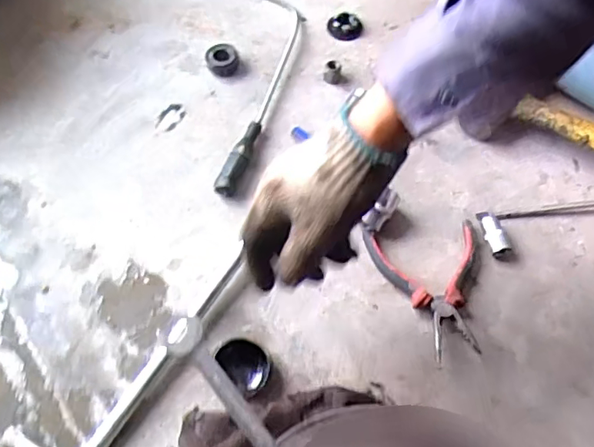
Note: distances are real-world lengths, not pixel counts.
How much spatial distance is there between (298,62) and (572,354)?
462 millimetres

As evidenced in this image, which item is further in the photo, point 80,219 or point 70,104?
point 70,104

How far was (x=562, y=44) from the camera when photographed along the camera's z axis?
0.35m

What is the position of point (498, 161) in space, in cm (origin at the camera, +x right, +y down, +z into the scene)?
(23.1, -7.1, 62.8)

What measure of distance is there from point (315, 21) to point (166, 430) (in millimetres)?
549

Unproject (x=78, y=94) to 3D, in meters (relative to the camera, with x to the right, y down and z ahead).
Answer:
(-0.274, -0.162, 0.689)

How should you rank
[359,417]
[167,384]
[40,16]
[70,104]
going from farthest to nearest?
[40,16], [70,104], [167,384], [359,417]

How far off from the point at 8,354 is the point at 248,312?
236 millimetres

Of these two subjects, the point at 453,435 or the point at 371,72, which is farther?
the point at 371,72

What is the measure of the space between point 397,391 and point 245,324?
158 millimetres

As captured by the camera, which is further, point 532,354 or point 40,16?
point 40,16

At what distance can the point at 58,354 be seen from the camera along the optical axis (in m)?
0.54

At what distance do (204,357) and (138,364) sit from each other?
0.14 meters

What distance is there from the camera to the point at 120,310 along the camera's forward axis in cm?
55.4

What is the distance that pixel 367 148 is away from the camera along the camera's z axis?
367 millimetres

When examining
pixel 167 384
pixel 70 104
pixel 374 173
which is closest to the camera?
pixel 374 173

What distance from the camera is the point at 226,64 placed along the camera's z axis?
702 mm

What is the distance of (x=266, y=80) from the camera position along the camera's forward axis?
27.32 inches

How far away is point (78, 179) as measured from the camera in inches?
24.88

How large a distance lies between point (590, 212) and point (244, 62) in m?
0.45

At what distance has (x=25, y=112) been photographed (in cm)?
68.3

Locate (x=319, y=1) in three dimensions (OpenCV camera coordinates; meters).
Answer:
(0.032, -0.315, 0.780)

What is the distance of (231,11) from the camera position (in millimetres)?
751
